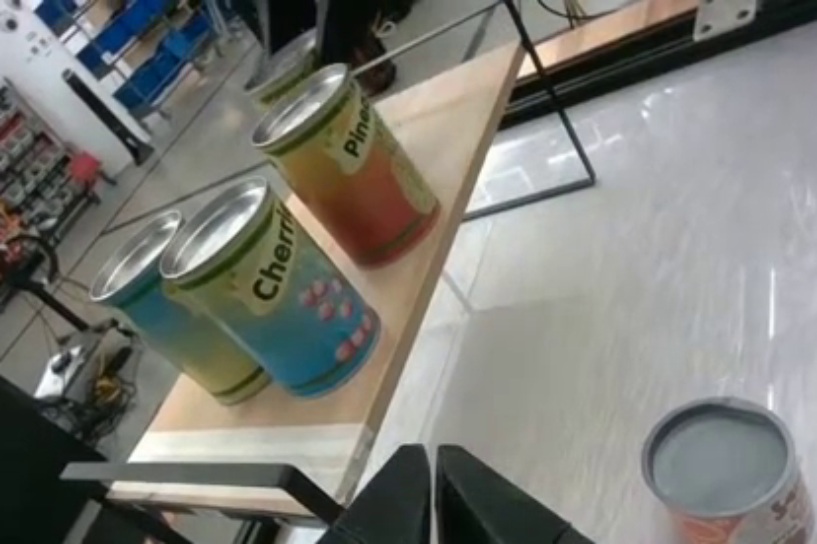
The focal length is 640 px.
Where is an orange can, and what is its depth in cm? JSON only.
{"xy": [330, 146], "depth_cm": 33.2}
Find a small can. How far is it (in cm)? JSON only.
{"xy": [719, 456], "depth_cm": 28.9}
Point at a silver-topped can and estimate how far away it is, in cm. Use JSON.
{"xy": [184, 336], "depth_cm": 35.1}
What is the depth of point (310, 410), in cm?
33.4
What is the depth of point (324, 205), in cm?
36.1
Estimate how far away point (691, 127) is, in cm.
53.6
